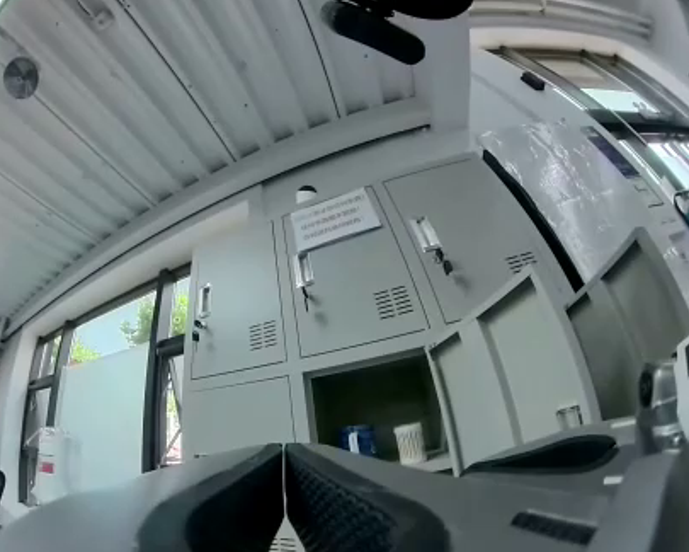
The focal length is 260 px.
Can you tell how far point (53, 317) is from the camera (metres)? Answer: 1.66
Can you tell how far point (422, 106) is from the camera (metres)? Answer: 1.46
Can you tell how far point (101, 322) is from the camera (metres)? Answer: 1.76
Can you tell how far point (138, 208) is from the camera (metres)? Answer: 1.53
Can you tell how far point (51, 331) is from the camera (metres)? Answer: 1.80
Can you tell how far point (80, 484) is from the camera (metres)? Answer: 0.56
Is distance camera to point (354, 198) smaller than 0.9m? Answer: Yes.
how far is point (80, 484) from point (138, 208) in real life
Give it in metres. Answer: 1.86
